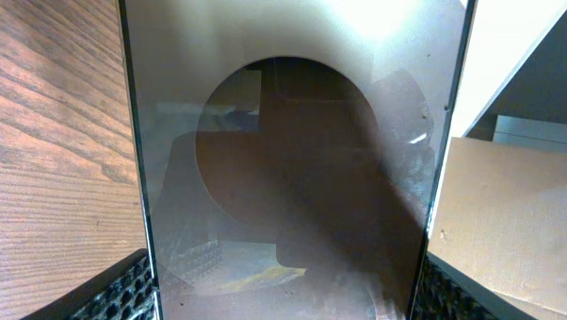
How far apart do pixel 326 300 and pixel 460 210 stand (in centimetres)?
92.2

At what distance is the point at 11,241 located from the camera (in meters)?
0.198

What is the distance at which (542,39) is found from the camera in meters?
0.486

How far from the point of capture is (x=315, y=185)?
0.081 meters

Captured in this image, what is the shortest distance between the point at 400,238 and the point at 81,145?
0.232 meters

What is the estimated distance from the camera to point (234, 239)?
3.39 inches

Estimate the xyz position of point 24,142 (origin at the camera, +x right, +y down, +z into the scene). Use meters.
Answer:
(-0.163, -0.011, 0.192)

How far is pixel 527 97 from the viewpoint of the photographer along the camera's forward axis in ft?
2.327

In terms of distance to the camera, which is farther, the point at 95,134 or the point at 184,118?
the point at 95,134

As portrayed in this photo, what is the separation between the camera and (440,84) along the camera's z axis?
71mm

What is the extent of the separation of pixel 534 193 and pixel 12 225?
3.435ft

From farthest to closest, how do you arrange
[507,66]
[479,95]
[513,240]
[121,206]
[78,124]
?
1. [513,240]
2. [479,95]
3. [507,66]
4. [121,206]
5. [78,124]

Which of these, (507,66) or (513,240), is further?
(513,240)

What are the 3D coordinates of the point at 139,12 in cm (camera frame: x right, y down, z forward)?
(-3.2, -3.3, 6.8)

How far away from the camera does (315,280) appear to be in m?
0.090

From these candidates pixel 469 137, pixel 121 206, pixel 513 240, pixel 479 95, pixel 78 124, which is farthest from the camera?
pixel 469 137

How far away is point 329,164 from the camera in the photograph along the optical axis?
79 millimetres

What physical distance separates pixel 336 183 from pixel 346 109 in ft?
0.064

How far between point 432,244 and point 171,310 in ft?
3.046

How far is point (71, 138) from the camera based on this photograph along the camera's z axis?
21.8cm

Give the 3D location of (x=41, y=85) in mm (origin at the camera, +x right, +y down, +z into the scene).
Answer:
(-153, -47, 193)

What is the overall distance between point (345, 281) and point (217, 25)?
0.252 ft

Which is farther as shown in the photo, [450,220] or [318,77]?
[450,220]
